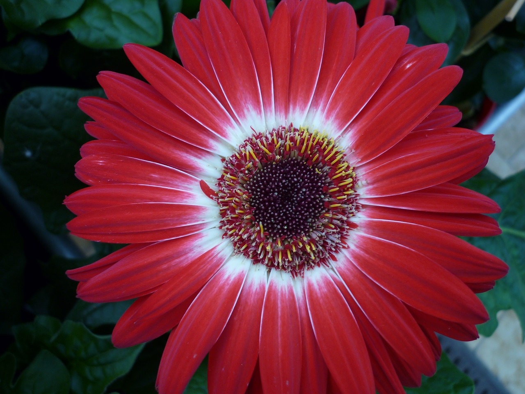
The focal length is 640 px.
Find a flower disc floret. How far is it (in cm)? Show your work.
Pixel: (287, 198)
Edge pixels: (281, 269), (293, 127)
Span in pixels = √((293 − 281)² + (269 − 127)²) = 143 px
Physical span ≈ 3.4 cm
Distance = focal length × physical span ÷ span in pixels = 640 × 3.4 ÷ 143 = 15.2 cm
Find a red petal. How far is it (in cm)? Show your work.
Pixel: (140, 220)
Edge pixels: (67, 226), (216, 213)
Span in pixels = √((216 − 67)² + (226 − 213)²) = 150 px
Physical span ≈ 3.0 cm
Distance = focal length × physical span ÷ span in pixels = 640 × 3.0 ÷ 150 = 12.8 cm
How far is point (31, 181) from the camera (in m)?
0.163
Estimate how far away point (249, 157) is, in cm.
15.2
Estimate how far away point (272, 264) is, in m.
0.147
